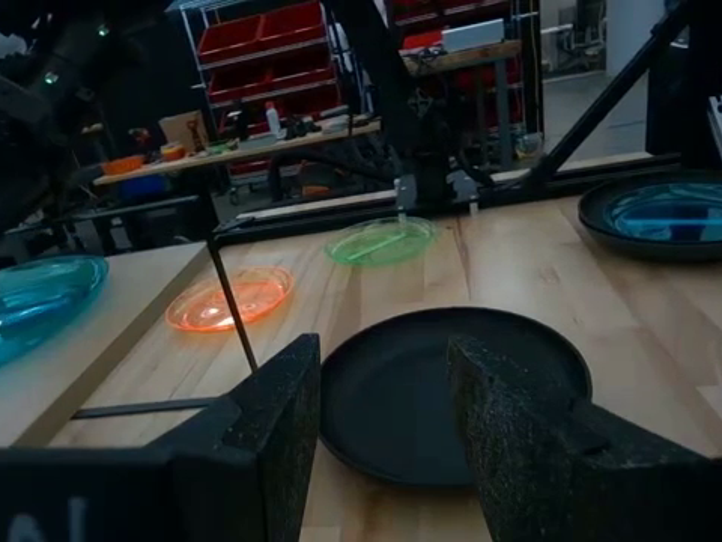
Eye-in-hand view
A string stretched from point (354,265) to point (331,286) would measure 0.06m.
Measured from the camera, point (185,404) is 0.43m away.
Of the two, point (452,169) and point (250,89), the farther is point (250,89).
